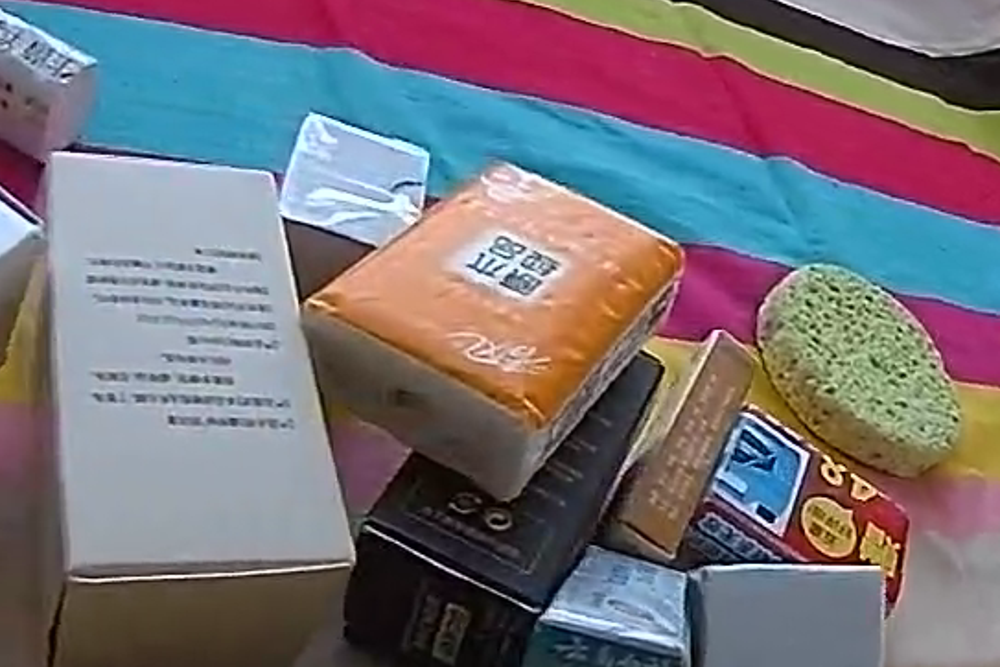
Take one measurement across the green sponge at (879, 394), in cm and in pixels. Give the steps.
Physical size ≈ 7.6 cm
Edge pixels: (783, 278), (936, 462)
Size in the image = √((936 − 783)² + (462 − 278)²) = 239 px
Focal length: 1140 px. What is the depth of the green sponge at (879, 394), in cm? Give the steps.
Distance = focal length × physical size ÷ size in the image = 1140 × 7.6 ÷ 239 = 36.3 cm
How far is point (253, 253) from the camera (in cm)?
21.0
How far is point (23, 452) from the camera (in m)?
0.21
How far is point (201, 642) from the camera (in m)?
0.18
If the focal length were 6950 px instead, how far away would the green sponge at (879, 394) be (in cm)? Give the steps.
Distance = focal length × physical size ÷ size in the image = 6950 × 7.6 ÷ 239 = 221.0 cm
